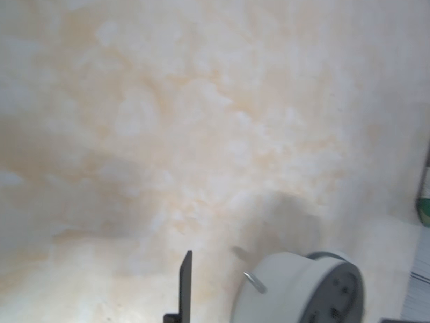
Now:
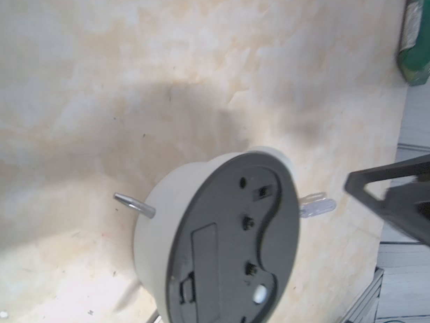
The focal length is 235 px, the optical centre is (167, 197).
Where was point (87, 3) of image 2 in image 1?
[262, 137]
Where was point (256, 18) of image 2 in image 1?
[338, 159]
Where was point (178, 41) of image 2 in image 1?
[296, 166]
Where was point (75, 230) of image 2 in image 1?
[211, 279]
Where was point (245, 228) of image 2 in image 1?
[332, 317]
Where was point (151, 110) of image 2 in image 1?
[272, 206]
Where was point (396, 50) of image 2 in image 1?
[416, 197]
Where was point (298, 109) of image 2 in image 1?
[350, 226]
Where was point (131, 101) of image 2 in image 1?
[264, 198]
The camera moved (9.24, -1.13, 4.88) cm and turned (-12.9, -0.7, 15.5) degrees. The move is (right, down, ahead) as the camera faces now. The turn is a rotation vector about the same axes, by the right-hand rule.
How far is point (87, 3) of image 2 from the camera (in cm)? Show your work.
Same point in image 1: (262, 137)
Lens distortion: small, but non-square pixels can throw off triangulation
Depth by eye: about 11.1 cm
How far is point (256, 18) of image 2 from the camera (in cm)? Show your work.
Same point in image 1: (338, 159)
Lens distortion: small, but non-square pixels can throw off triangulation
Depth by eye: about 17.8 cm
